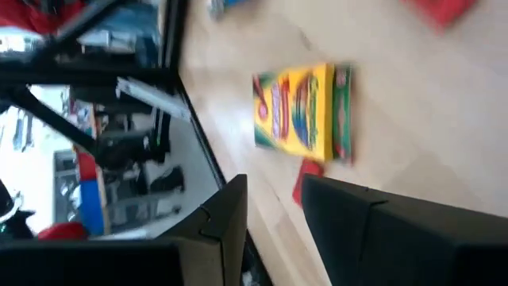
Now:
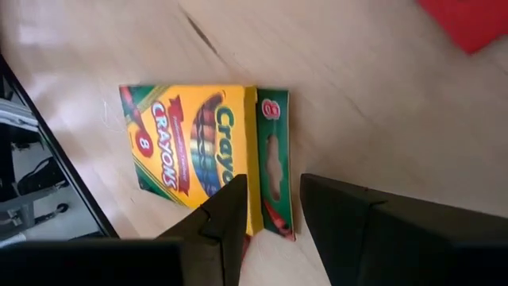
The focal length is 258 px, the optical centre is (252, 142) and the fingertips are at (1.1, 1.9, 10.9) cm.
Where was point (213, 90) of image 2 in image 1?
[307, 67]
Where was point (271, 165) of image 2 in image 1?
[339, 114]
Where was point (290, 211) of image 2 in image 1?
[349, 144]
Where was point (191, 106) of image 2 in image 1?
[295, 81]
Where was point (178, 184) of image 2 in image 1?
[281, 132]
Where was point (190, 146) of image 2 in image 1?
[291, 107]
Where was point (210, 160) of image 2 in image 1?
[303, 114]
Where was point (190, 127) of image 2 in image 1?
[293, 94]
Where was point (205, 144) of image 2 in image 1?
[301, 104]
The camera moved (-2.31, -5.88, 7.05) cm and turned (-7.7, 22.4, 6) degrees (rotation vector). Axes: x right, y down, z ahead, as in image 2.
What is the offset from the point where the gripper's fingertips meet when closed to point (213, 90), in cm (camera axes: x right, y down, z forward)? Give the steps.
In image 1: (307, 67)
Lens distortion: small
Corrected for the turn = (307, 67) rotated by (7.7, -22.4, -6) degrees = (194, 27)
Disparity in y = 27 - 90 = -63 px
Pixels from centre = 27 - 142 = -115 px
Depth = (focal length × move down - pixels from centre × move ahead) / disparity = (258 × (-5.88) - (-115) × 7.05) / (-63) = (-1517.04 - (-810.75)) / (-63) = -706.29 / (-63) = 11.2 cm
Right of the camera = (x - centre x) × depth / focal length = (213 - 252) × 11.2 / 258 = -1.7 cm
Down from the camera = (y - centre y) × depth / focal length = (90 - 142) × 11.2 / 258 = -2.3 cm
From the fingertips = (right, down, depth) - fingertips = (-1.7, -2.3, 11.2) - (1.1, 1.9, 10.9) = (-2.8, -4.2, 0.3) cm
If I closed now, would that point be between the fingertips? no
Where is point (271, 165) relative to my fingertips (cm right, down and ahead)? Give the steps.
In image 1: (339, 114)
Lens distortion: small
Corrected for the turn = (339, 114) rotated by (7.7, -22.4, -6) degrees = (231, 77)
Disparity in y = 77 - 165 = -88 px
Pixels from centre = 77 - 142 = -65 px
Depth = (focal length × move down - pixels from centre × move ahead) / disparity = (258 × (-5.88) - (-65) × 7.05) / (-88) = (-1517.04 - (-458.25)) / (-88) = -1058.79 / (-88) = 12.0 cm
Right of the camera = (x - centre x) × depth / focal length = (271 - 252) × 12.0 / 258 = 0.9 cm
Down from the camera = (y - centre y) × depth / focal length = (165 - 142) × 12.0 / 258 = 1.1 cm
From the fingertips = (right, down, depth) - fingertips = (0.9, 1.1, 12.0) - (1.1, 1.9, 10.9) = (-0.2, -0.8, 1.1) cm
If I closed now, would that point be between the fingertips? maybe
